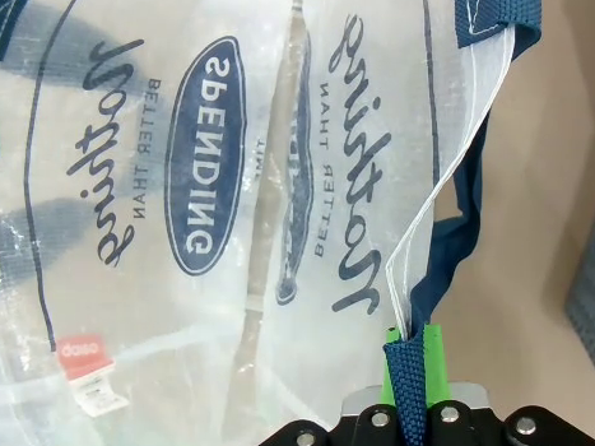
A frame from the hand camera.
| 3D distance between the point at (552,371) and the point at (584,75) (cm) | 22.5 |
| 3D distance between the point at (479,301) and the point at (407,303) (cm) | 21.8 |
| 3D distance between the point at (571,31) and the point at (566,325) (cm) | 22.2 |
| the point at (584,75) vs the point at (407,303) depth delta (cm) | 15.9 |
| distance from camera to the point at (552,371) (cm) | 30.4 |
